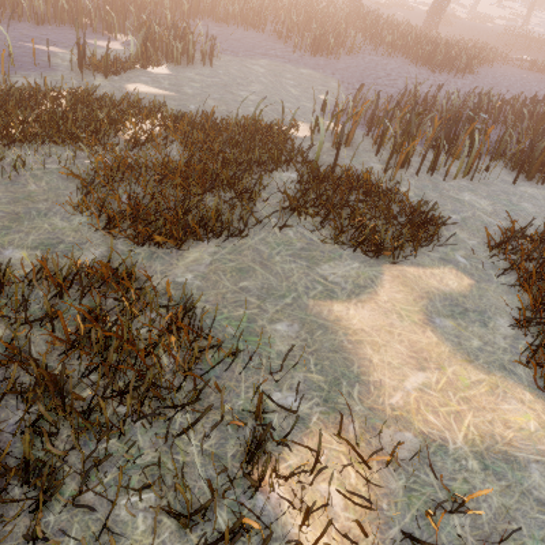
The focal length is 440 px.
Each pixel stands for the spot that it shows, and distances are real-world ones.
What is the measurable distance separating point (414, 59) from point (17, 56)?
21220 millimetres

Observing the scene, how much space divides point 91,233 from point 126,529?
356 centimetres

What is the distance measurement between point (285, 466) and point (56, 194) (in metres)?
4.82

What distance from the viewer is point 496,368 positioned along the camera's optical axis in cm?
471

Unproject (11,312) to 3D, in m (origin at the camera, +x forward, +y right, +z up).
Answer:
(4.16, -2.52, -0.38)

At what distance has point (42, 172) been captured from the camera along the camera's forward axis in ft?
21.0

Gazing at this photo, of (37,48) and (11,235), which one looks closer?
(11,235)

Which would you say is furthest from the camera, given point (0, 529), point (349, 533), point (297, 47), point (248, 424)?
point (297, 47)

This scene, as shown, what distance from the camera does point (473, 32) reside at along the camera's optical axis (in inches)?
1785

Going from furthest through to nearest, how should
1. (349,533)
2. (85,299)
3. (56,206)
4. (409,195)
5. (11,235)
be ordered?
(409,195) → (56,206) → (11,235) → (85,299) → (349,533)

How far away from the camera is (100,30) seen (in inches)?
615

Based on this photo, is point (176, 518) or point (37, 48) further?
point (37, 48)

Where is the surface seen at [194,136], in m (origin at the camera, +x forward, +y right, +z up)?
(8.37, -1.54, 2.66)

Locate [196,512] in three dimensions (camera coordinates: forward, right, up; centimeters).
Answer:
(276, -47, -149)

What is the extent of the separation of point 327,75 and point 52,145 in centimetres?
1408

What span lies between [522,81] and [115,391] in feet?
103

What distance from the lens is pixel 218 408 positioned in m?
3.69

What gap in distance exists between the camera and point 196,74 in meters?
13.1

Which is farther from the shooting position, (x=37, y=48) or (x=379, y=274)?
(x=37, y=48)

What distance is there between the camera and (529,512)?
136 inches

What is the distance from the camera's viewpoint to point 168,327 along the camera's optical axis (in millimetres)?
4247

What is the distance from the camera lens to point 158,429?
11.3 feet

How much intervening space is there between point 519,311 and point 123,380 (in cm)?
453
